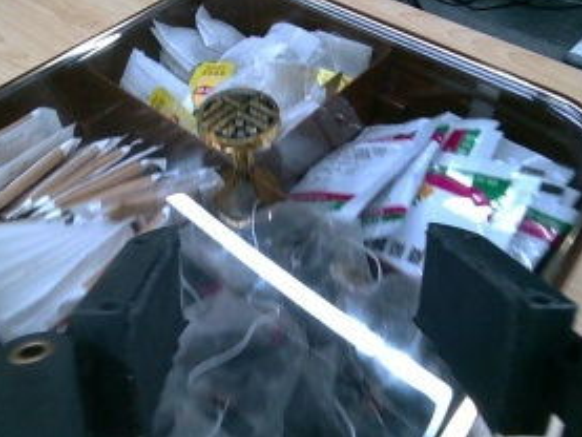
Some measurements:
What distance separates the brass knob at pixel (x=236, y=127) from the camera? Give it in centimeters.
Around 17.5 centimeters
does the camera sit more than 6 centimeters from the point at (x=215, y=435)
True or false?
True
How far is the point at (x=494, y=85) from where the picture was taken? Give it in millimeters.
Around 238 millimeters
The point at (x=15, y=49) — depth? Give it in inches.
Around 13.7 inches
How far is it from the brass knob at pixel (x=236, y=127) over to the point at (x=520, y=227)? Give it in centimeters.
Around 12.3 centimeters
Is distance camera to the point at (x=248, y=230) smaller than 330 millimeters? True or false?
True
